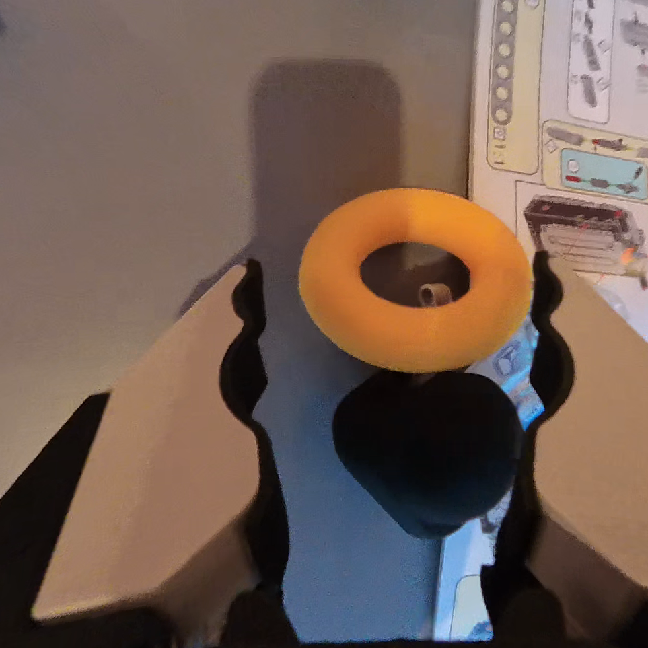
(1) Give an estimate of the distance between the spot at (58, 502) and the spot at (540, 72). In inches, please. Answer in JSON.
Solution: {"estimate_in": 7.7}
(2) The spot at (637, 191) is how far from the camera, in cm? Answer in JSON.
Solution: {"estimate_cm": 18.8}
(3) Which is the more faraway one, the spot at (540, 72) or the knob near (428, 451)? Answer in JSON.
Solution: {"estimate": "spot at (540, 72)"}
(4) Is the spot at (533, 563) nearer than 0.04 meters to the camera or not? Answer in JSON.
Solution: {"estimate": false}
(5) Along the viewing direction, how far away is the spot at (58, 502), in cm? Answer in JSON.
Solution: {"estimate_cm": 7.9}
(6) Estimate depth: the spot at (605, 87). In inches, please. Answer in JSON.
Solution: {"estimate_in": 7.5}
